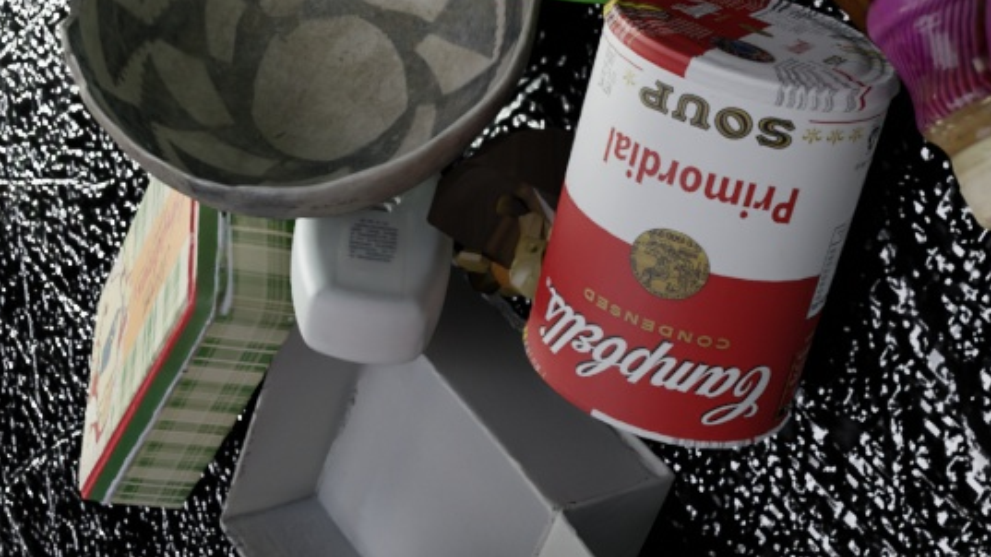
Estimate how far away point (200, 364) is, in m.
0.72
